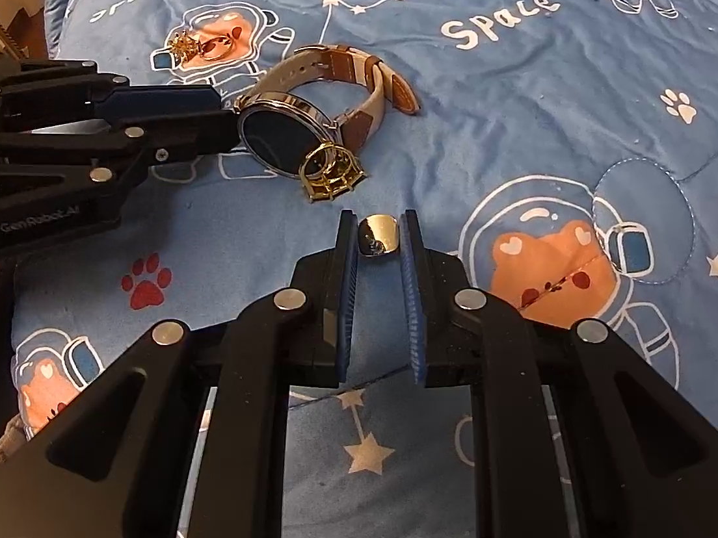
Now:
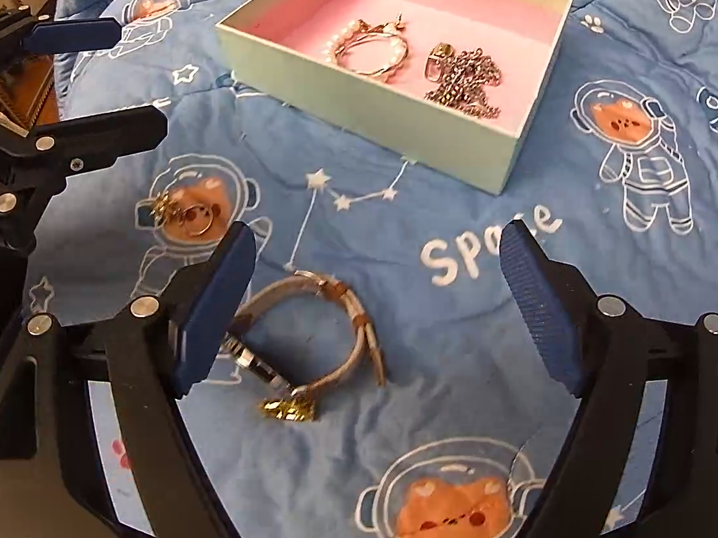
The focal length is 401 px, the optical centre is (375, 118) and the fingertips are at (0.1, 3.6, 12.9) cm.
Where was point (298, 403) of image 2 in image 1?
[343, 171]
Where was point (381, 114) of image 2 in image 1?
out of view
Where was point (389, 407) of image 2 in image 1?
[446, 158]
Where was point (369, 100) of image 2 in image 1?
out of view
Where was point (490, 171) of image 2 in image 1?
out of view
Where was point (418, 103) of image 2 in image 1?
out of view
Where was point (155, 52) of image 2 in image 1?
out of view
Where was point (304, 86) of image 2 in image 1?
out of view
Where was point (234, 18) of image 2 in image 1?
out of view
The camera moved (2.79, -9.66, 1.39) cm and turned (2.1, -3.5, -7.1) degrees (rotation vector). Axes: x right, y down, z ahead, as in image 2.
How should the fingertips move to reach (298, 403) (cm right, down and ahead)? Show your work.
Same point in image 1: (343, 171)
Lens distortion: too large to triangulate
Depth by eye ≈ 13.4 cm
Right of the camera ≈ -3.2 cm
Down from the camera ≈ 11.9 cm
Offset = (right, down, depth) - fingertips = (-3.2, 11.9, 13.4) - (0.1, 3.6, 12.9) = (-3.3, 8.3, 0.5) cm
Would closing now pinch that exact spot? no
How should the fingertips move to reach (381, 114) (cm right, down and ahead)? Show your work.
Same point in image 1: out of view, so can't triangulate
Depth by eye ≈ 20.9 cm
Right of the camera = (x - centre x) · depth / focal length = (381 - 375) · 20.9 / 401 = 0.3 cm
Down from the camera = (y - centre y) · depth / focal length = (114 - 118) · 20.9 / 401 = -0.2 cm
Offset = (right, down, depth) - fingertips = (0.3, -0.2, 20.9) - (0.1, 3.6, 12.9) = (0.2, -3.8, 8.0) cm
Would closing now pinch that exact spot? no
